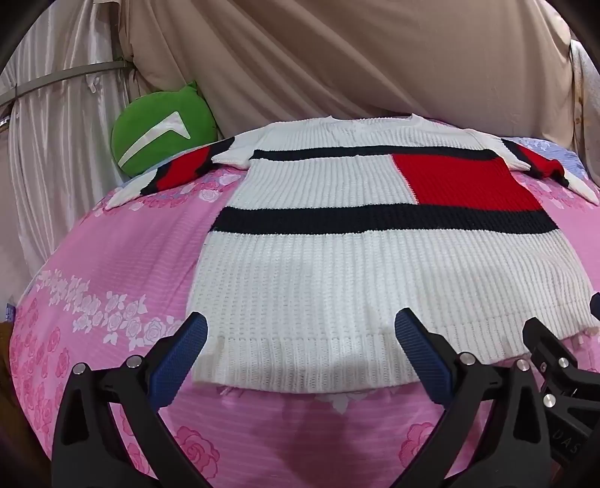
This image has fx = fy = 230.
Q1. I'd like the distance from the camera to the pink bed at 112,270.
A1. approx. 0.204 m

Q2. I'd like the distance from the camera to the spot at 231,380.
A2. approx. 0.111 m

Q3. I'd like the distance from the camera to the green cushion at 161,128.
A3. approx. 0.499 m

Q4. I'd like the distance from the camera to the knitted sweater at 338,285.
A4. approx. 0.154 m

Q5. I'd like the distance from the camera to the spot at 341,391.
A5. approx. 0.101 m

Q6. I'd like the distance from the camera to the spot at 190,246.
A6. approx. 0.211 m

